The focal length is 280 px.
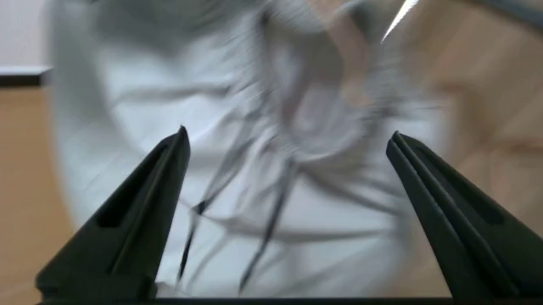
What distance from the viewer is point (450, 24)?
47.9cm

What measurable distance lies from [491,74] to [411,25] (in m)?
0.162

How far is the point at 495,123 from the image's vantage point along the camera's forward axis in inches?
19.02

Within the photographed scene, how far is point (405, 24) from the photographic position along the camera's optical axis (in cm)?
52.6

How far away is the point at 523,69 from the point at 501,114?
7.7 centimetres

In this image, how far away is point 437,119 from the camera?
54.7cm

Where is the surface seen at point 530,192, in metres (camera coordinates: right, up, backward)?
(0.465, -0.072, -0.486)

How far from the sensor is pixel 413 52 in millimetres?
534

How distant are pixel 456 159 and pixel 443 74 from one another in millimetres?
173

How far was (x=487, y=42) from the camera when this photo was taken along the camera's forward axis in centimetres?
45.4

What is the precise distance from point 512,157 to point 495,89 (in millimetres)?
127

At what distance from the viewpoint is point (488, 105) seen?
482mm

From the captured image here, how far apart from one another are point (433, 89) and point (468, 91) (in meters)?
0.059

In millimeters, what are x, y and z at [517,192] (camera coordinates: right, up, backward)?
(453, -74, -499)

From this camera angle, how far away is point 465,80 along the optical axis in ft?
1.614

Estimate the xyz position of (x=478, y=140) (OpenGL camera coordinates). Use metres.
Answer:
(0.389, 0.023, -0.511)

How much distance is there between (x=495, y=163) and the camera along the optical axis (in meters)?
0.504

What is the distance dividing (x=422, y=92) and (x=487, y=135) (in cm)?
13.6
